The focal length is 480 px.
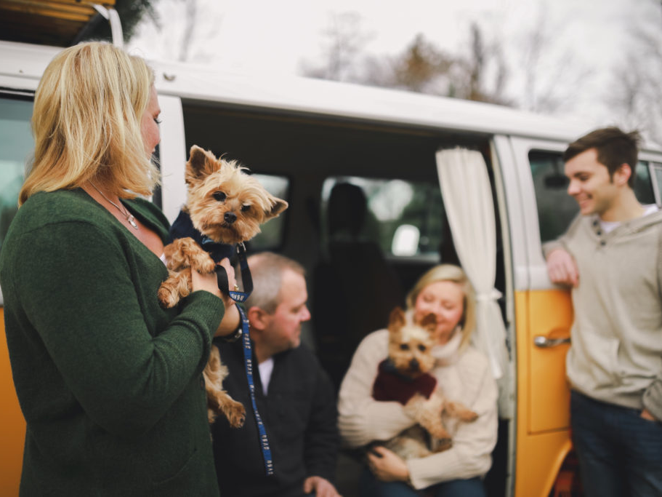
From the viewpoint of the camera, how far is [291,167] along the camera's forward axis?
480cm

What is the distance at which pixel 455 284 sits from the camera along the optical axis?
9.48ft

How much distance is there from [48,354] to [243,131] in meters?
2.73

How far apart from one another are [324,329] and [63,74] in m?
3.74

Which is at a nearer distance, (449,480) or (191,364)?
(191,364)

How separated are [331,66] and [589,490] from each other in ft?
65.7

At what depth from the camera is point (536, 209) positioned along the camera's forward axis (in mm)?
2724

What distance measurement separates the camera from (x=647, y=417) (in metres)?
2.19

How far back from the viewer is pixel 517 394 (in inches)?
98.7

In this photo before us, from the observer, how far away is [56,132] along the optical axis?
1.16 meters

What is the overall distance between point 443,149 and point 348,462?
93.4 inches

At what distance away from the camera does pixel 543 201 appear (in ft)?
9.37

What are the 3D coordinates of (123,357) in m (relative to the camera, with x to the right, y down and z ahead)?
(-0.44, 0.23, 1.00)

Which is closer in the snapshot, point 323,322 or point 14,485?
point 14,485

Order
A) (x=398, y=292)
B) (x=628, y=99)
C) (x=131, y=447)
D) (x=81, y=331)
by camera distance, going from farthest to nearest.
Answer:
(x=628, y=99) > (x=398, y=292) > (x=131, y=447) > (x=81, y=331)

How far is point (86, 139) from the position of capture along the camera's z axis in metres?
1.16

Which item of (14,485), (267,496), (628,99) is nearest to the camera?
(14,485)

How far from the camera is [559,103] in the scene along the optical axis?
19507 mm

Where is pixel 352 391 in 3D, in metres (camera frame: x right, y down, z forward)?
(0.12, 0.79, 2.64)

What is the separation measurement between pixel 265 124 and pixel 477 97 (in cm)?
1929

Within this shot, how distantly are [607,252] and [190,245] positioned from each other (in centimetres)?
202

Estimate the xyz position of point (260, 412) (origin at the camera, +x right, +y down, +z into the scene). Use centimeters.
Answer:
(-33, 76, 220)
